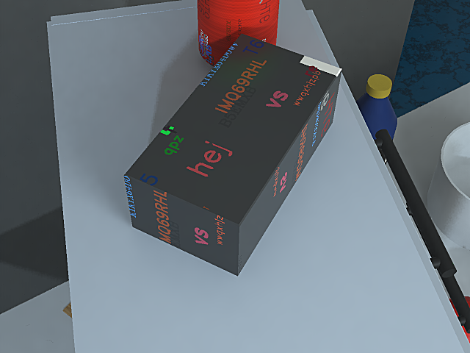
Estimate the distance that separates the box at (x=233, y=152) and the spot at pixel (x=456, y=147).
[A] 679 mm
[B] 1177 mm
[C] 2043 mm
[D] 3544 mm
A

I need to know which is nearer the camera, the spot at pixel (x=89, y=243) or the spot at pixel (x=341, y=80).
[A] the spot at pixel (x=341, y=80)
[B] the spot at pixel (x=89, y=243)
B

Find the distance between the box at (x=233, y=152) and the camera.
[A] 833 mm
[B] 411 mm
B

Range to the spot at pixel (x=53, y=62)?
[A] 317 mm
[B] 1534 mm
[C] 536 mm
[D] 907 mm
C

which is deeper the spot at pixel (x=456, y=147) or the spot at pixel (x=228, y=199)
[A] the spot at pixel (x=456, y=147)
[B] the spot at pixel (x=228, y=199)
A

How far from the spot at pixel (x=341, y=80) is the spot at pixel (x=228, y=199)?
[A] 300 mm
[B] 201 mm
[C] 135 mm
B

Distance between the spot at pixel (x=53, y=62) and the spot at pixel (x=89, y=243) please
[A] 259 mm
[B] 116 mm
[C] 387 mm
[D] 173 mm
D

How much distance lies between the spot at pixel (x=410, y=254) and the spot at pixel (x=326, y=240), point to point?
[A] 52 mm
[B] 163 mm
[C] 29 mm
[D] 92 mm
A

